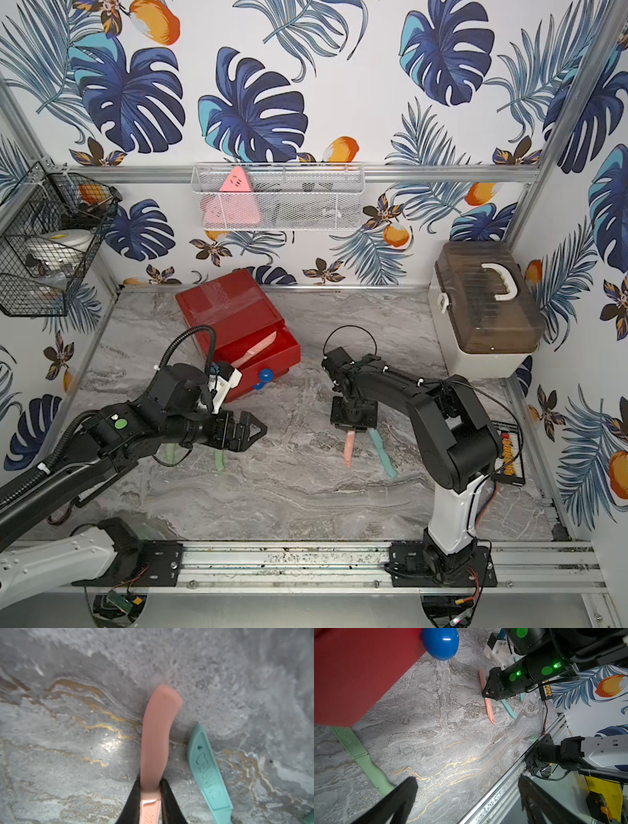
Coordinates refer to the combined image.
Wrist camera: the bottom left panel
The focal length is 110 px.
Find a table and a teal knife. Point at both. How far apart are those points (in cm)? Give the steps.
Table: at (68, 733), depth ≈ 7.5 cm
Teal knife: at (208, 781), depth ≈ 8.8 cm
Difference across the image ≈ 10.9 cm
Depth difference = 8.8 - 7.5 = 1.3 cm
Straight-line distance = √(difference across the image² + depth difference²) = √(10.9² + 1.3²) = 11.0 cm
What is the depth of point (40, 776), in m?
0.089
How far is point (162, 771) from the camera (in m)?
0.082
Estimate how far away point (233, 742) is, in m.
0.080
